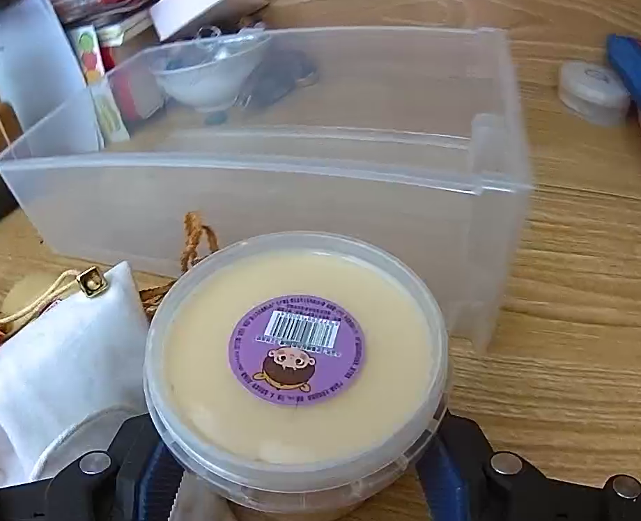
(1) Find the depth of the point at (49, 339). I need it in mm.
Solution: 115 mm from the camera.
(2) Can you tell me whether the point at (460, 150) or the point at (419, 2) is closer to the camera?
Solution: It looks like the point at (460, 150) is nearer.
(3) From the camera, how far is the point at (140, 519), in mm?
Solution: The camera is 62 mm from the point at (140, 519).
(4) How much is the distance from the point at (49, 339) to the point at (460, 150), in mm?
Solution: Roughly 239 mm.
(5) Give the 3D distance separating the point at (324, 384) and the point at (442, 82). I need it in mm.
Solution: Roughly 213 mm in a straight line.
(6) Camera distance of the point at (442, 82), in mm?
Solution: About 235 mm.
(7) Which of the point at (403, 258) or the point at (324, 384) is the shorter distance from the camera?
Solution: The closer one is the point at (324, 384).
